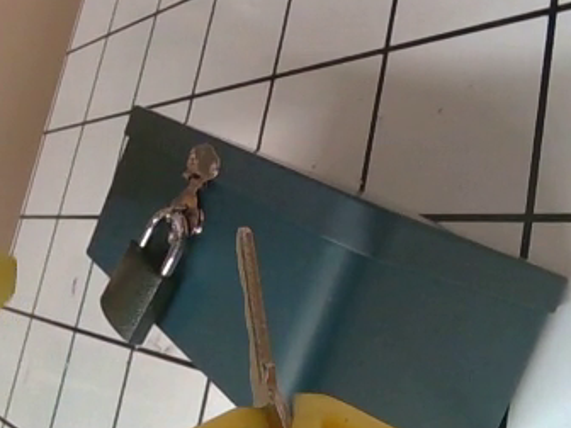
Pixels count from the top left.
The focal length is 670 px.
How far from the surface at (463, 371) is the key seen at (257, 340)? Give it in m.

0.165 m

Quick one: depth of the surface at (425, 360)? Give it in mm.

227 mm

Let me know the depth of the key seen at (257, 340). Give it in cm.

9.6 cm

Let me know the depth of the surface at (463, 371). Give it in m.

0.242 m

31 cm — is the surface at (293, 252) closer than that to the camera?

Yes

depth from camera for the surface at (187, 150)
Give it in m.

0.266 m

